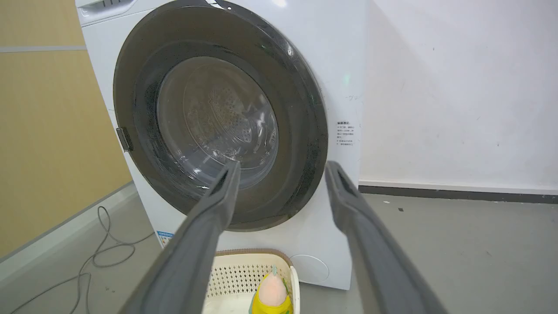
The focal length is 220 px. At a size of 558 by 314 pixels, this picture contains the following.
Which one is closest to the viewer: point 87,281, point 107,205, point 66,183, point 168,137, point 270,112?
point 270,112

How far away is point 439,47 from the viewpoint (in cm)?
68.7

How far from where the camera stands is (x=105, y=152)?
103.9cm

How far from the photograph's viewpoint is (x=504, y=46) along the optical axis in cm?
63.8

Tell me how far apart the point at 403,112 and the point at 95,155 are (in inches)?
54.21

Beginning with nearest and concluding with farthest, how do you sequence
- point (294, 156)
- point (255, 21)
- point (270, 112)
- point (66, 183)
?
point (255, 21) < point (294, 156) < point (270, 112) < point (66, 183)

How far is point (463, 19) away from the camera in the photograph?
640mm

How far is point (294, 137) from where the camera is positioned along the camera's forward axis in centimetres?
38.4

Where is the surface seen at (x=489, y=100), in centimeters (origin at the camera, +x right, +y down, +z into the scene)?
(74.3, -19.7, 71.4)

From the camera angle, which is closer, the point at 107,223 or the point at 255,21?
the point at 255,21

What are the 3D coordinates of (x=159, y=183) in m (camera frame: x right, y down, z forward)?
(-0.303, 0.071, 0.541)

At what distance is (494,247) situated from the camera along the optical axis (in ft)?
2.160

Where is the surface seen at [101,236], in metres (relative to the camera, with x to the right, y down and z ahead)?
(-0.771, 0.352, 0.903)

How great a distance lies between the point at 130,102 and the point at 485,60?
1057 mm

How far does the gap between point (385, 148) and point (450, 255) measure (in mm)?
424

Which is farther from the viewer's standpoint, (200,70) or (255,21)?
(200,70)

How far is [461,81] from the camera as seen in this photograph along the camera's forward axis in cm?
71.3

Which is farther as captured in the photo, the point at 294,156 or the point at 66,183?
the point at 66,183

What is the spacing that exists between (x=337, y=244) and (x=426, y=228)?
48.5 centimetres

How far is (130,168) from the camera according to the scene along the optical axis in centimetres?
59.4

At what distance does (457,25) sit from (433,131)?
0.358 meters

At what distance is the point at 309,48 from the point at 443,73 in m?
0.645

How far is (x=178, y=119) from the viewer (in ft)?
1.709
